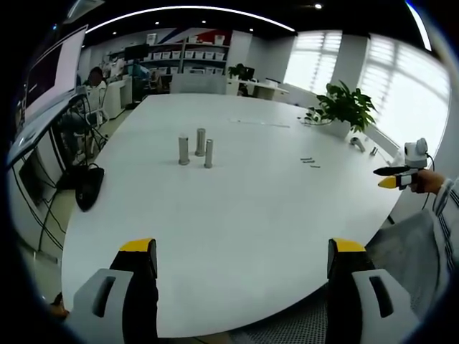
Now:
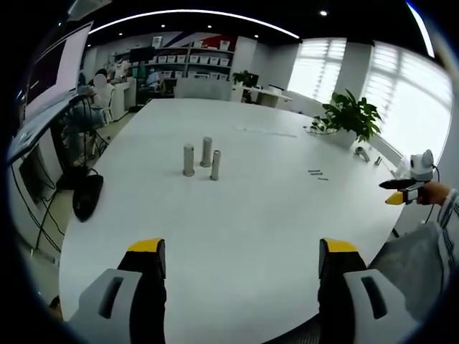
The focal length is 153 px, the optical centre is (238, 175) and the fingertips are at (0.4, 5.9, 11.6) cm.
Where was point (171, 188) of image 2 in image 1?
[168, 178]
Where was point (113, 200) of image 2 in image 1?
[114, 191]
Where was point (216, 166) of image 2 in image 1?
[210, 154]
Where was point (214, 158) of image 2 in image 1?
[207, 146]
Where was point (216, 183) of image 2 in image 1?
[210, 170]
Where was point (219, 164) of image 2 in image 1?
[212, 152]
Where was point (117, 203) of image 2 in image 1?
[117, 194]
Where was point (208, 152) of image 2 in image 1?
[202, 142]
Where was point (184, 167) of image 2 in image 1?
[180, 157]
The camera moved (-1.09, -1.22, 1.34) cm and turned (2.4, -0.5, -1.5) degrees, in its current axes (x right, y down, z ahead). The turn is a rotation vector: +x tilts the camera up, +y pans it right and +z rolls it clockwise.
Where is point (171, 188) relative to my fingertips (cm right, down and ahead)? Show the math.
Match in image 1: (168, 178)
Lens distortion: small
Without the rotation = (168, 178) rotated by (-2.4, 0.5, 1.5) degrees = (169, 183)
Shift in y = 183 - 188 = -5 px, too small to triangulate
Depth by eye ≈ 26.6 cm
Right of the camera ≈ -12.6 cm
Down from the camera ≈ 2.5 cm
From the fingertips = (right, down, depth) - fingertips = (-12.6, 2.5, 26.6) - (0.4, 5.9, 11.6) = (-13.0, -3.4, 15.0) cm
If I closed now, would that point be between the fingertips? no
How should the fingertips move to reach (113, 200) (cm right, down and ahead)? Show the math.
Match in image 1: (114, 191)
Lens distortion: too large to triangulate
Depth by eye ≈ 20.5 cm
Right of the camera ≈ -22.8 cm
Down from the camera ≈ 4.5 cm
From the fingertips = (right, down, depth) - fingertips = (-22.8, 4.5, 20.5) - (0.4, 5.9, 11.6) = (-23.2, -1.4, 8.9) cm
If I closed now, would that point be between the fingertips? no
